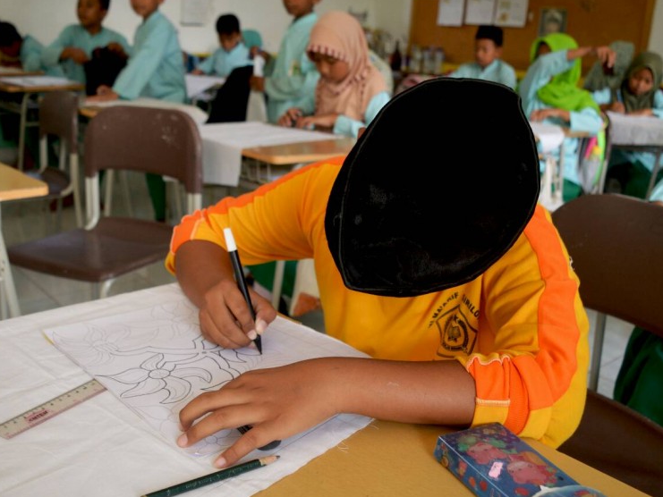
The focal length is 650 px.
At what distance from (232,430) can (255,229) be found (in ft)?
1.59

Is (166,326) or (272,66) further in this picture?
(272,66)

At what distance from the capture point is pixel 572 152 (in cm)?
417

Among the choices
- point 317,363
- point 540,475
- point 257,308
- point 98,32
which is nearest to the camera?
point 540,475

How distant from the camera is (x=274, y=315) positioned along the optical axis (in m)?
0.87

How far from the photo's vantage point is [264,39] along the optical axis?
277 inches

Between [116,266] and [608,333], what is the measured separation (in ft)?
6.53

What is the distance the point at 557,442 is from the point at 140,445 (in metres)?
0.45

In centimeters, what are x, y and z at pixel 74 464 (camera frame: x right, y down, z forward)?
(-24, 20, 58)

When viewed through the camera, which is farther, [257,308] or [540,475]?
[257,308]

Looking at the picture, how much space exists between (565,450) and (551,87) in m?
3.99

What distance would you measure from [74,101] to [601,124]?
308 cm

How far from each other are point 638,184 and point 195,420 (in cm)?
463

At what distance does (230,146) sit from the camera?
251cm

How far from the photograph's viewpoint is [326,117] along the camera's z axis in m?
3.06

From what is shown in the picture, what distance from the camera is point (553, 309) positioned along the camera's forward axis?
0.74 m

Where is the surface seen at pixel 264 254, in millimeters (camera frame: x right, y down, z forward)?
(-118, 10, 1131)

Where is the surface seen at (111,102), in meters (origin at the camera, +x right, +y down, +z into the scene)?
(-1.26, -0.84, 3.70)

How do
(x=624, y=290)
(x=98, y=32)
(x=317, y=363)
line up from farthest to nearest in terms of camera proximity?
(x=98, y=32), (x=624, y=290), (x=317, y=363)

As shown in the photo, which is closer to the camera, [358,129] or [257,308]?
[257,308]

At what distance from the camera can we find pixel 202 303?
89cm

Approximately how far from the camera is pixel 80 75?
529 cm

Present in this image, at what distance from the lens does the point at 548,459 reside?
631 millimetres
